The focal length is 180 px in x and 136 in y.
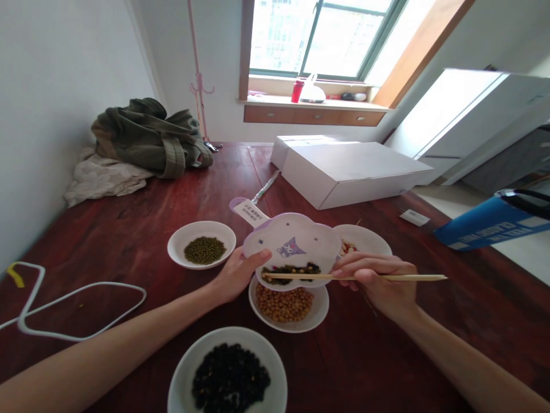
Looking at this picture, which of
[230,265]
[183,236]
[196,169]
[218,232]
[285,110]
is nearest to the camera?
[230,265]

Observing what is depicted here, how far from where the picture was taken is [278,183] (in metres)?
0.587

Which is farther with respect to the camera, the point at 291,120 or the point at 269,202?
the point at 291,120

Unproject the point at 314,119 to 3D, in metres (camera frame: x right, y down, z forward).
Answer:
(0.403, -1.183, 1.910)

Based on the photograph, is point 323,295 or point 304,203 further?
point 304,203

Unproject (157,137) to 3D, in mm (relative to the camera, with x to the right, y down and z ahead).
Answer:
(-355, -278, 503)

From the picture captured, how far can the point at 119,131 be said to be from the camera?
44.3 centimetres

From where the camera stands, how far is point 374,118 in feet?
6.840

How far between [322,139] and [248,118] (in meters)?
1.321

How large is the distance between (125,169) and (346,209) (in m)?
0.624

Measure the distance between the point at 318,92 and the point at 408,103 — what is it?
2.830 ft

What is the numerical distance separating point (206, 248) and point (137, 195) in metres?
0.294

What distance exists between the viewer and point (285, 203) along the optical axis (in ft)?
1.693

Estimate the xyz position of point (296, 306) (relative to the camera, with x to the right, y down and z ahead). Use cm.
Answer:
(3.2, 20.7, 29.6)

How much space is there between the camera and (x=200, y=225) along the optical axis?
0.344 m

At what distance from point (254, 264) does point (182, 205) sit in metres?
0.309

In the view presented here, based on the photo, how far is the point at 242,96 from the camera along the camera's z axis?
1.464 metres

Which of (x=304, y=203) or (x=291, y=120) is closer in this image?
(x=304, y=203)

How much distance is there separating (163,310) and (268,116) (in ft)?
6.397

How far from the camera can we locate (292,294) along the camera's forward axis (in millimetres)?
310

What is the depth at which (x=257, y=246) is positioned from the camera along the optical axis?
0.292m

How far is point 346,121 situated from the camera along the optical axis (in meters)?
2.053

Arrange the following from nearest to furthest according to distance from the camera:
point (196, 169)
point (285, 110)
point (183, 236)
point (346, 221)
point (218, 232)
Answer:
point (183, 236), point (218, 232), point (346, 221), point (196, 169), point (285, 110)
